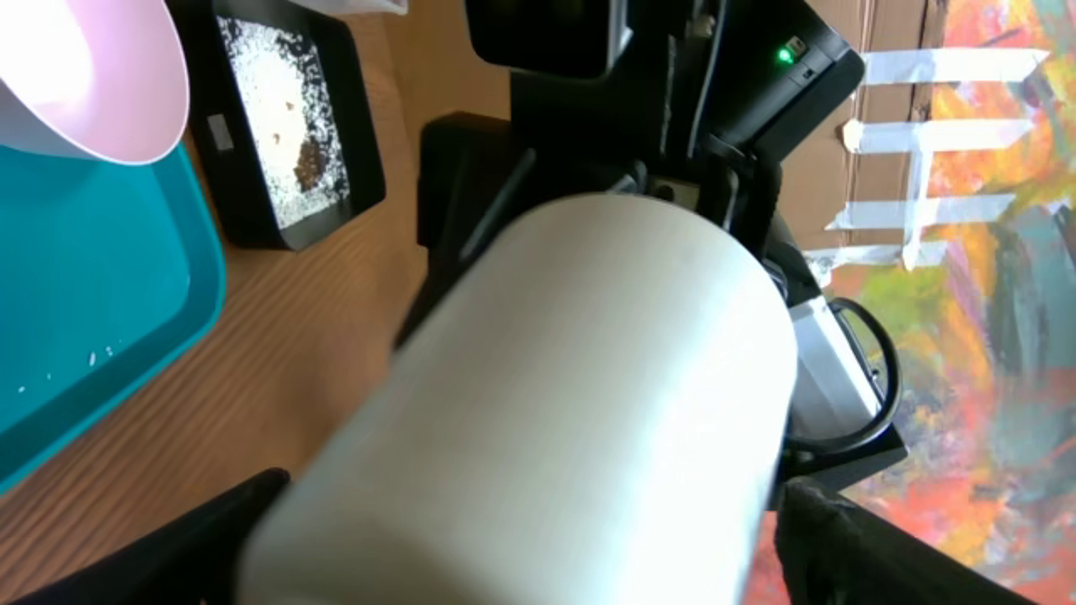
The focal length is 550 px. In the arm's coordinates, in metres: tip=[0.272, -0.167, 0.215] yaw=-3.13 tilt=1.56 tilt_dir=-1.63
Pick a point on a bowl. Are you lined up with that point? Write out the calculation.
Bowl: at (94, 94)
Going straight down, the gripper lands: left of the image
Offset right in the image ≈ -0.062 m (as if seen from straight overhead; perspective puts the point's pixel right of the landing spot)
Offset up in the image ≈ 0.222 m
Image right, in the arm's axes = (cos(yaw), sin(yaw)) = (cos(-3.13), sin(-3.13)) = (-1.000, -0.012)
Image up, in the arm's axes = (-sin(yaw), cos(yaw)) = (0.012, -1.000)
Move = offset right × image right + offset up × image up = -0.062 × (-1.000, -0.012) + 0.222 × (0.012, -1.000) = (0.065, -0.221) m
Goal = tip + move = (0.272, -0.167) + (0.065, -0.221) = (0.337, -0.388) m
Distance to move = √(0.065² + (-0.221)²) = 0.230 m
Lined up (within 0.02 m)? 0.230 ≥ 0.02, so no
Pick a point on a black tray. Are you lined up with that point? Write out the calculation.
Black tray: at (219, 115)
Going straight down, the gripper lands: left of the image
Offset right in the image ≈ -0.033 m (as if seen from straight overhead; perspective puts the point's pixel right of the landing spot)
Offset up in the image ≈ 0.314 m
Image right, in the arm's axes = (cos(yaw), sin(yaw)) = (cos(-3.13), sin(-3.13)) = (-1.000, -0.012)
Image up, in the arm's axes = (-sin(yaw), cos(yaw)) = (0.012, -1.000)
Move = offset right × image right + offset up × image up = -0.033 × (-1.000, -0.012) + 0.314 × (0.012, -1.000) = (0.037, -0.314) m
Goal = tip + move = (0.272, -0.167) + (0.037, -0.314) = (0.309, -0.481) m
Distance to move = √(0.037² + (-0.314)²) = 0.316 m
Lined up (within 0.02 m)? 0.316 ≥ 0.02, so no
